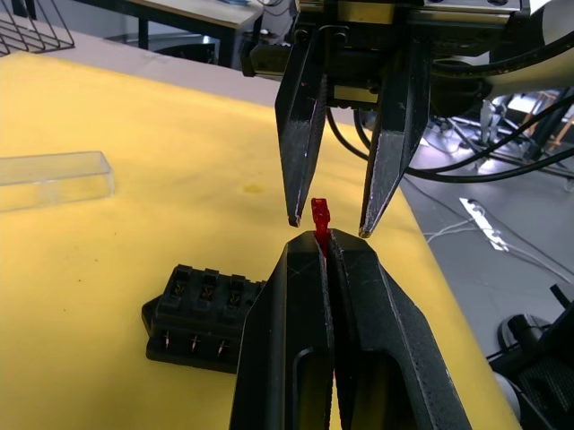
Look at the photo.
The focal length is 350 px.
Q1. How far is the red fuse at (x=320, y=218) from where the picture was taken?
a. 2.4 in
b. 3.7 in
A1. b

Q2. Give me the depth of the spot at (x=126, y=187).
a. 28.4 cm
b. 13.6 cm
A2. a

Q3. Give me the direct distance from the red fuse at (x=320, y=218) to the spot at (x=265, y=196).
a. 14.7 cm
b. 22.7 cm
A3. b

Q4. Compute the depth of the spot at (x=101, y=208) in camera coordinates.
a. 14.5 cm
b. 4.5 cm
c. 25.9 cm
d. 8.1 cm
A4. c

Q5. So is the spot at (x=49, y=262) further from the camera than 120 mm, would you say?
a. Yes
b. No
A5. a

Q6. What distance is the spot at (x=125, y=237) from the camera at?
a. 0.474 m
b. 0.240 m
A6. b

